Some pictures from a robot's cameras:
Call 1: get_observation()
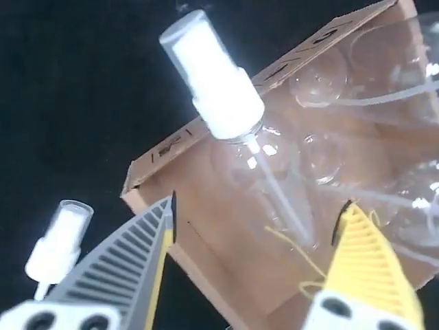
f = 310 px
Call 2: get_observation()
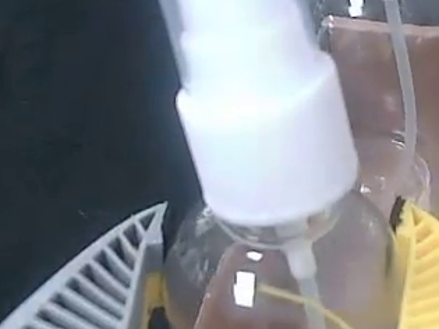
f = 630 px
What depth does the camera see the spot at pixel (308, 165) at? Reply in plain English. Along the camera's viewing axis, the spot at pixel (308, 165) is 96 mm out.
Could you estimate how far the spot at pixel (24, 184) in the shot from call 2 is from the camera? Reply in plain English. Looking through the camera, the spot at pixel (24, 184) in the shot from call 2 is about 256 mm away.
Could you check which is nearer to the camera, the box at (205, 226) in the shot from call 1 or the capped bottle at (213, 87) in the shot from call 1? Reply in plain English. When the box at (205, 226) in the shot from call 1 and the capped bottle at (213, 87) in the shot from call 1 are compared by distance to the camera, the closer is the capped bottle.
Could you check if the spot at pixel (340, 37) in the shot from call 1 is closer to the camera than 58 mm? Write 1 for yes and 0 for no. 0
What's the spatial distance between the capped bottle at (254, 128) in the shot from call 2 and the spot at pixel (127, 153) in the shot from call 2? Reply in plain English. distance from the capped bottle at (254, 128) in the shot from call 2 to the spot at pixel (127, 153) in the shot from call 2 is roughly 165 mm
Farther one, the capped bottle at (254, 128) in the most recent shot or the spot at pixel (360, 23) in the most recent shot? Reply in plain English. Of the two, the capped bottle at (254, 128) in the most recent shot and the spot at pixel (360, 23) in the most recent shot, the farther is the spot at pixel (360, 23) in the most recent shot.
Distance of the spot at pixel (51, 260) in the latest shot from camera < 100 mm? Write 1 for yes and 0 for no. 0
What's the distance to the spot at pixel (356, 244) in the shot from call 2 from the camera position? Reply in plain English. The estimated depth of the spot at pixel (356, 244) in the shot from call 2 from the camera is 107 mm.
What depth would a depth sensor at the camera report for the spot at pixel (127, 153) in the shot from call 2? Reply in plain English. Along the camera's viewing axis, the spot at pixel (127, 153) in the shot from call 2 is 253 mm out.
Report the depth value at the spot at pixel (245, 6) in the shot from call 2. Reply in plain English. The depth of the spot at pixel (245, 6) in the shot from call 2 is 87 mm.
